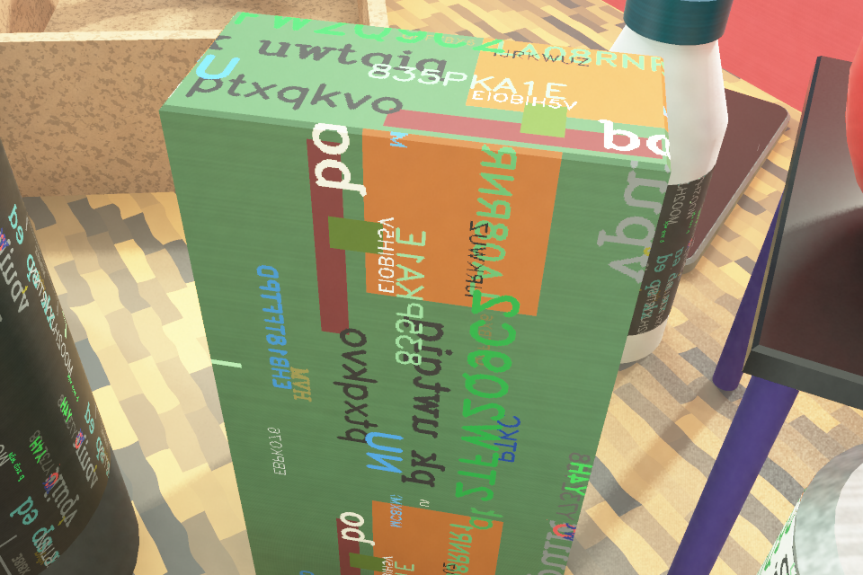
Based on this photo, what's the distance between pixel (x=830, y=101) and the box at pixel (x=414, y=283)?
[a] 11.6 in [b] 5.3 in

[b]

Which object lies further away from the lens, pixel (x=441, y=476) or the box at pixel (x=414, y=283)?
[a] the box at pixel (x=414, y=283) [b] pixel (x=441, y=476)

[b]

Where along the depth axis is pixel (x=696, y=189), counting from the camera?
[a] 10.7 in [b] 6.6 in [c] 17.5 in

[a]

